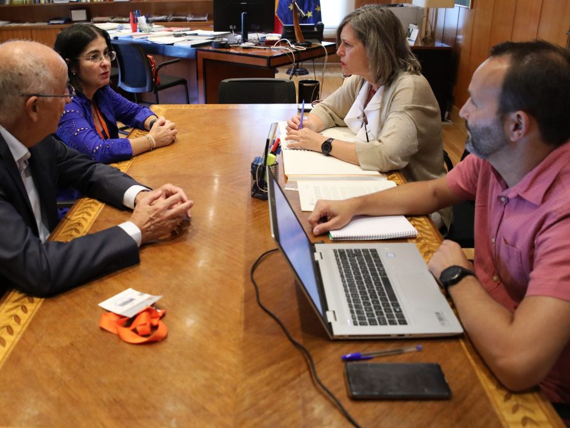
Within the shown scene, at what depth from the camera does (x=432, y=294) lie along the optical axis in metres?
1.15

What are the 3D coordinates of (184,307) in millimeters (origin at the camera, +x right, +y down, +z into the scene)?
(-220, 204, 1139)

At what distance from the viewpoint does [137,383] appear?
0.92 meters

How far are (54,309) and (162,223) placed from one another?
38 cm

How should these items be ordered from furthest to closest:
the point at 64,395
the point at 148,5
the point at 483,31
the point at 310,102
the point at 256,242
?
the point at 148,5, the point at 483,31, the point at 310,102, the point at 256,242, the point at 64,395

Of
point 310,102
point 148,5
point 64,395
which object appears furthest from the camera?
point 148,5

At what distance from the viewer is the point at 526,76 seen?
1.07m

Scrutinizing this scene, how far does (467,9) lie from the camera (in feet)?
16.8

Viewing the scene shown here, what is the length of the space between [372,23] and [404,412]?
1569 millimetres

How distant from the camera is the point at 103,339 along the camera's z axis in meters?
1.04

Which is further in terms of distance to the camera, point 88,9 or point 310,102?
point 88,9

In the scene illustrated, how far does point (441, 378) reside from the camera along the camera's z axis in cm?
93

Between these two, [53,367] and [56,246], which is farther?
[56,246]

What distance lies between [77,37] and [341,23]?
1.15 m

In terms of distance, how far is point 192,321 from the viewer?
110 cm

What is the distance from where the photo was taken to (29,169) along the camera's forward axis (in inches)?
62.5

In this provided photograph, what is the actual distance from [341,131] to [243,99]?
3.32ft

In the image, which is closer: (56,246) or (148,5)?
(56,246)

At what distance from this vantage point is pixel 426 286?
1.18m

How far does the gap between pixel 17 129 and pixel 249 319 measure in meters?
0.86

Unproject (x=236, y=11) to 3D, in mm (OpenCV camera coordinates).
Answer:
(-467, -1927, 5001)

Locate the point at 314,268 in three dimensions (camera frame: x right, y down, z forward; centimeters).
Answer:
(7, 12, 119)

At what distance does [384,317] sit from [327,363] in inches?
6.7
